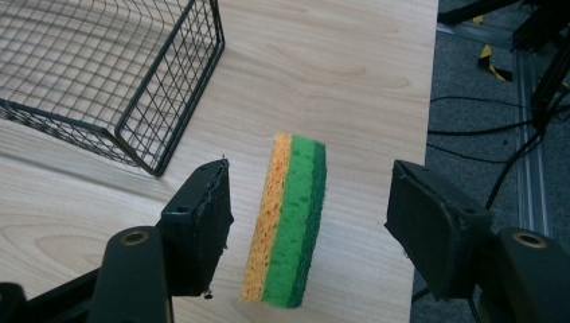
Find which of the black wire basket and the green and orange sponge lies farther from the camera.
The black wire basket.
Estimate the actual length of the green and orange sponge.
0.074 m.
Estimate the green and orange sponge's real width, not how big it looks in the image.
0.025 m.
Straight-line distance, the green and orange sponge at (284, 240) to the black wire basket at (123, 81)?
0.228 m.
